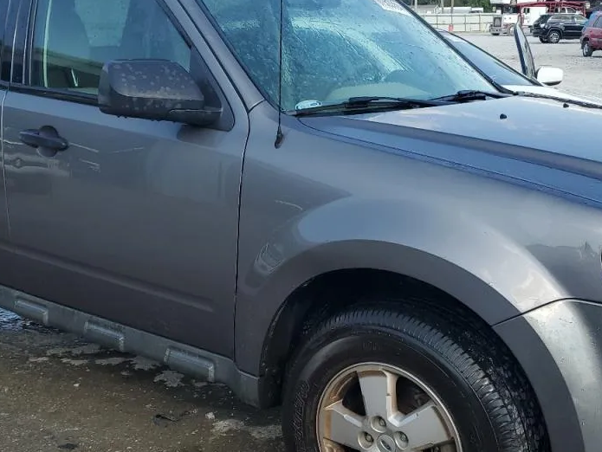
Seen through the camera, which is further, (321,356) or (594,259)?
(321,356)

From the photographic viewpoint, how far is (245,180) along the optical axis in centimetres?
293

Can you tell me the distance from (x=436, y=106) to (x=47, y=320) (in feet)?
5.89

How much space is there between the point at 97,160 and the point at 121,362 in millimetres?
1489

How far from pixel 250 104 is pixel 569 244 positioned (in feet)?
3.82

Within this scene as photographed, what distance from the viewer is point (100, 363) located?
450cm

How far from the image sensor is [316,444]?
114 inches

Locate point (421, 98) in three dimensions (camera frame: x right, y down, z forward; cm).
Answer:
(44, -46, 337)

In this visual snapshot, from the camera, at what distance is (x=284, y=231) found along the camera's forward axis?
9.31 ft

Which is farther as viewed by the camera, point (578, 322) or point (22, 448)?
point (22, 448)

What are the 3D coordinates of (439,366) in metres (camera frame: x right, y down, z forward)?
(0.39, 0.39, 2.54)

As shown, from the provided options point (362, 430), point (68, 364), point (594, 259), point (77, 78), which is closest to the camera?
point (594, 259)

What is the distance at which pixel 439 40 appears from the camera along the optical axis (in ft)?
13.4

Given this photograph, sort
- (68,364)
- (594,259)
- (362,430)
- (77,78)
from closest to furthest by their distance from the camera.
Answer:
(594,259)
(362,430)
(77,78)
(68,364)

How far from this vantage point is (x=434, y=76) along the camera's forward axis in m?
3.63

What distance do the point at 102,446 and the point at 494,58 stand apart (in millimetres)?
3399

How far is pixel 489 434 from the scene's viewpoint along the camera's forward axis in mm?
2481

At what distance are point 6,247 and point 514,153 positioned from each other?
2182mm

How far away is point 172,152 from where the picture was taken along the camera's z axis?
3124 millimetres

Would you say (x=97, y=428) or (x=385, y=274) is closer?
(x=385, y=274)

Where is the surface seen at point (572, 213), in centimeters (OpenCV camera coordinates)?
(70, -3, 236)

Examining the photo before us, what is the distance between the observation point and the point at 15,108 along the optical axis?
143 inches

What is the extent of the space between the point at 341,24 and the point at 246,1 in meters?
0.42
